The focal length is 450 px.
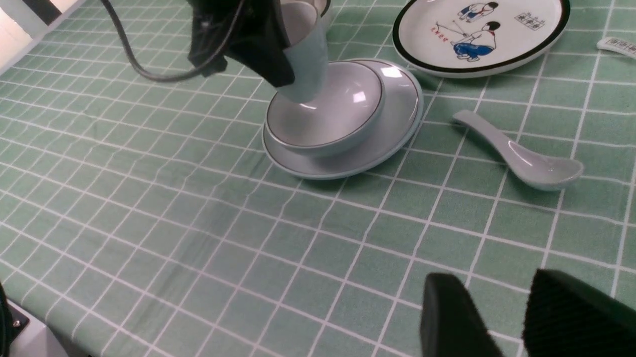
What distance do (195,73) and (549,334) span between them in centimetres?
30.4

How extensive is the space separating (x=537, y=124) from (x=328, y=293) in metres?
0.25

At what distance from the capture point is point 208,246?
0.47 meters

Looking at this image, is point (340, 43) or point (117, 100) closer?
point (340, 43)

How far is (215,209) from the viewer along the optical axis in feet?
1.63

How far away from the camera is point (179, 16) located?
0.81m

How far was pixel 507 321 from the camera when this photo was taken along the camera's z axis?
1.089ft

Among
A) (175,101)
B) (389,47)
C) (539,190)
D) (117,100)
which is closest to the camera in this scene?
(539,190)

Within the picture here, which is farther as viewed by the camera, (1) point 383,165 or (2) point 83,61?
(2) point 83,61

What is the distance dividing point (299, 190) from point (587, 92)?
29.7 cm

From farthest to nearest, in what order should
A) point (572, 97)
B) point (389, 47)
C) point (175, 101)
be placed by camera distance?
1. point (175, 101)
2. point (389, 47)
3. point (572, 97)

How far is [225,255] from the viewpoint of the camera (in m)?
0.45

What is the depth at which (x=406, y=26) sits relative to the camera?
22.18 inches

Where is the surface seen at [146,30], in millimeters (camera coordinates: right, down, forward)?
(-304, -263, 821)

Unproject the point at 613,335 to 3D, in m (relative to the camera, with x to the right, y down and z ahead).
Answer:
(0.054, 0.029, 0.082)

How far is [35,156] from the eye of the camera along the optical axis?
0.68 m

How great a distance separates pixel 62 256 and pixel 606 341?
1.848ft

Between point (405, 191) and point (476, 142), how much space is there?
8.6 cm

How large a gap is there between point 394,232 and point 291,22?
21.4 cm

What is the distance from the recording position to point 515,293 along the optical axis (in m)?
0.34

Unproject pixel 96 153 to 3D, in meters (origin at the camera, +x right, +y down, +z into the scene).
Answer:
(-0.304, -0.034, 0.633)

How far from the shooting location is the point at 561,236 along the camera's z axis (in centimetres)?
35.9
